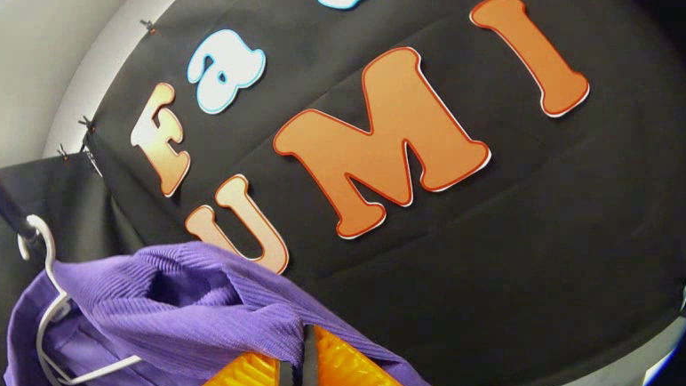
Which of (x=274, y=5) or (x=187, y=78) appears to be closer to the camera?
(x=274, y=5)

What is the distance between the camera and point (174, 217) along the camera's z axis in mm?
768

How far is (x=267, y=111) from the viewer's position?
62.4 cm

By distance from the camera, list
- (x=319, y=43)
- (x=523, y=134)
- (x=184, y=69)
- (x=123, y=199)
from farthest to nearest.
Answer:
(x=123, y=199) > (x=184, y=69) > (x=319, y=43) > (x=523, y=134)

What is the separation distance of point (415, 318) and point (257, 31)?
93.8 cm

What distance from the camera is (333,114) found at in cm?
58.5

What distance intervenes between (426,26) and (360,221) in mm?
515

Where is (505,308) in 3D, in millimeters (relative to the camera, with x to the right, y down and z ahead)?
(436, 321, 595)

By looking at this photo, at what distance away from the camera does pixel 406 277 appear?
2.110ft

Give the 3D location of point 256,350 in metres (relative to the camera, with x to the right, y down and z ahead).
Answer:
(-0.036, 0.081, 0.106)

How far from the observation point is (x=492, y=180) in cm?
54.4

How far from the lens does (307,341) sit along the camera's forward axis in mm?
116

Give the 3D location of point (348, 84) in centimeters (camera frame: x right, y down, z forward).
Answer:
(2.0, -26.1, 56.6)

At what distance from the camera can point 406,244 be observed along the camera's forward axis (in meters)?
0.621

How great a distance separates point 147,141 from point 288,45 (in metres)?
0.544

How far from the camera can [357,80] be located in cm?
56.0

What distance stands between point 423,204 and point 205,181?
0.549m

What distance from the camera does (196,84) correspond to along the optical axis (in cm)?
67.0

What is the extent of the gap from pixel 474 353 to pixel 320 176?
0.727 meters

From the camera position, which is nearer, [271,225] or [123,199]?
[271,225]

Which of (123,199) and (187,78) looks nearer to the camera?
(187,78)

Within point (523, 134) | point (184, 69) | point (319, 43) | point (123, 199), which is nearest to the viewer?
point (523, 134)

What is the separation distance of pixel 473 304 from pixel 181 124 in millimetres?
954
